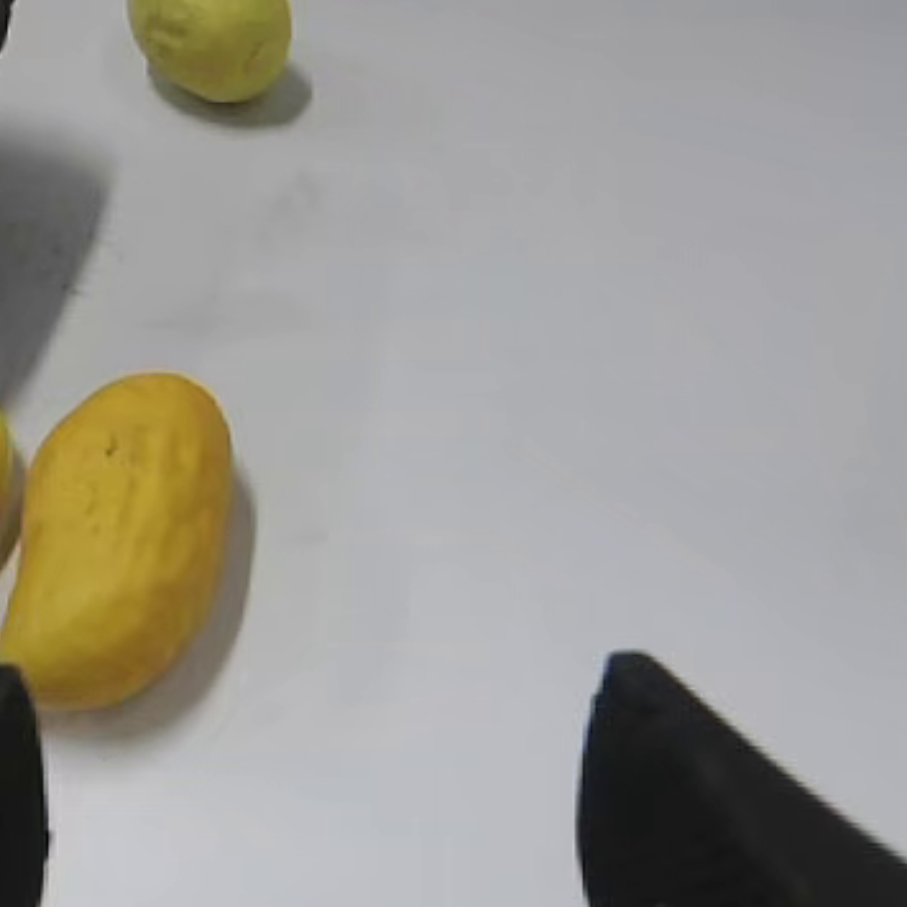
physical length of the plump smooth orange-yellow fruit @ [131, 479] (centimetres): 10.6
the plump smooth orange-yellow fruit @ [131, 479] distance to camera (centimetres): 36.4
estimated width of the plump smooth orange-yellow fruit @ [131, 479] (centimetres): 5.8
